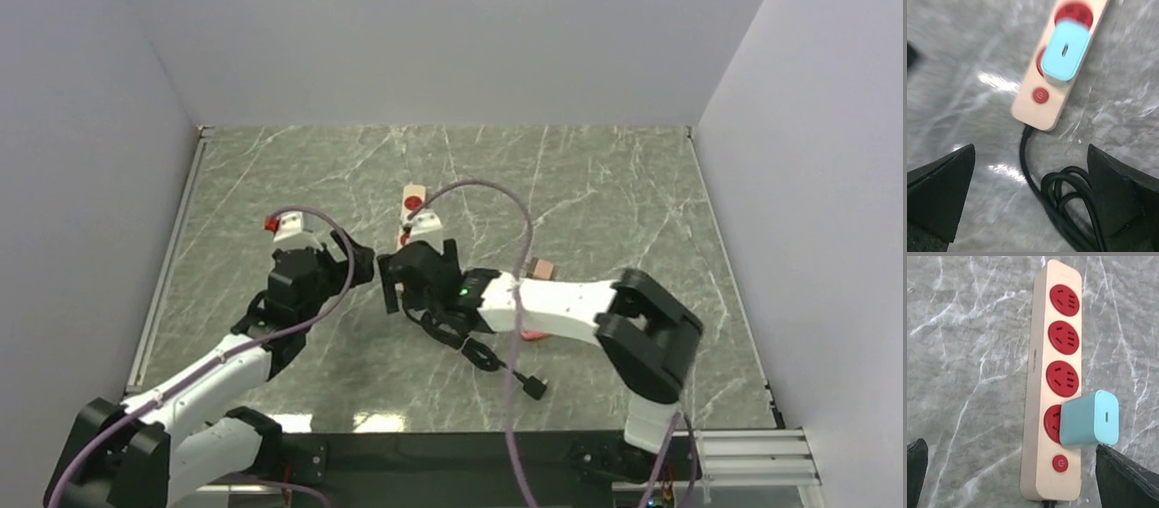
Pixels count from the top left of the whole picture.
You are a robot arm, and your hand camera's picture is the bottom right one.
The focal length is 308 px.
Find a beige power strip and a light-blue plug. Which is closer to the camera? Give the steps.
Beige power strip: pixel (1039, 366), depth ≈ 28.9 cm
Light-blue plug: pixel (1088, 419), depth ≈ 23.9 cm
Compare the depths: 23.9 < 28.9
Closer to the camera: light-blue plug
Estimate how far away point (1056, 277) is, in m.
0.321
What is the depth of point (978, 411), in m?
0.273
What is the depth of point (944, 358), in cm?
27.0
